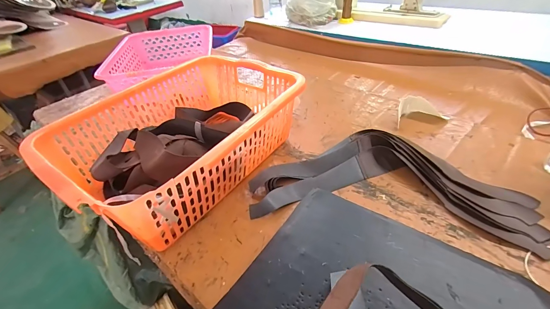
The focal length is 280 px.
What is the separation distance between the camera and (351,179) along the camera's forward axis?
1.806 feet

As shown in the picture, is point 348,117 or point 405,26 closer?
point 348,117

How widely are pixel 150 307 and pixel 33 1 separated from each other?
1.963 m

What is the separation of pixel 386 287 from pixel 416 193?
210mm

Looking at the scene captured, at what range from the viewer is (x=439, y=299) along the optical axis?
356mm

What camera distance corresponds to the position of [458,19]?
3.437ft

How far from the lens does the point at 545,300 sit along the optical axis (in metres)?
0.345

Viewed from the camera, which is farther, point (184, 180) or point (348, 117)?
point (348, 117)

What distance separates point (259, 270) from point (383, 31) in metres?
1.040

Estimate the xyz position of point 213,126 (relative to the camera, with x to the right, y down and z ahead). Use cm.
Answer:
(-12.9, -5.9, 58.9)

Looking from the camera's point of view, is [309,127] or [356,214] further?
[309,127]

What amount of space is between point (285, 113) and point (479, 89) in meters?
0.606

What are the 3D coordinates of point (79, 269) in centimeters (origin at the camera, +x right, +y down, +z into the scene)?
(-84.0, 49.4, 119.9)

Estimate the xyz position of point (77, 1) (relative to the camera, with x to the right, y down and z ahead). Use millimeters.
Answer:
(-1443, -1115, 2038)

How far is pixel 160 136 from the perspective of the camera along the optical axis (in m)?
0.544

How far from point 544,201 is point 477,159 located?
12.3cm

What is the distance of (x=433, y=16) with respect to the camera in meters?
1.075

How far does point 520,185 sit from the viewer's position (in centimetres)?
51.8

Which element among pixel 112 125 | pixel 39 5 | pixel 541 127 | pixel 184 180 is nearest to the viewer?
pixel 184 180

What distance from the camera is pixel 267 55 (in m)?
1.177

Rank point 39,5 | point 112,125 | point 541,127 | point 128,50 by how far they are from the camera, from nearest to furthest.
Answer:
point 112,125
point 541,127
point 128,50
point 39,5

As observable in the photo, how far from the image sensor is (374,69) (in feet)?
3.116

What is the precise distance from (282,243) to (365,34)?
0.959 m
